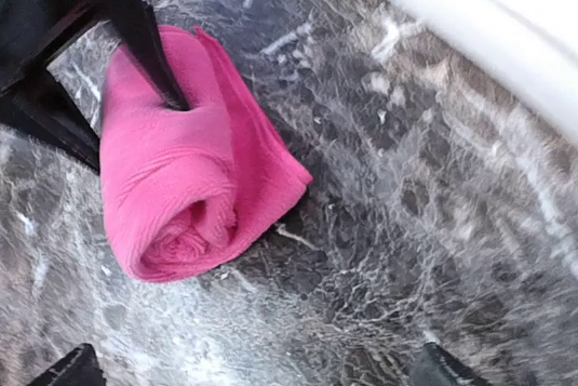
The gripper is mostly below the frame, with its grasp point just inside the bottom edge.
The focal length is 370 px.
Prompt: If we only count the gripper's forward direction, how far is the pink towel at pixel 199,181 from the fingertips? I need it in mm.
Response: 62

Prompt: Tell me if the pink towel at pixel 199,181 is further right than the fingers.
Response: Nope

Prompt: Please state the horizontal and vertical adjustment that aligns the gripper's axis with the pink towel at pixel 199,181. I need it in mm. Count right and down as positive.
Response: (-22, -29)

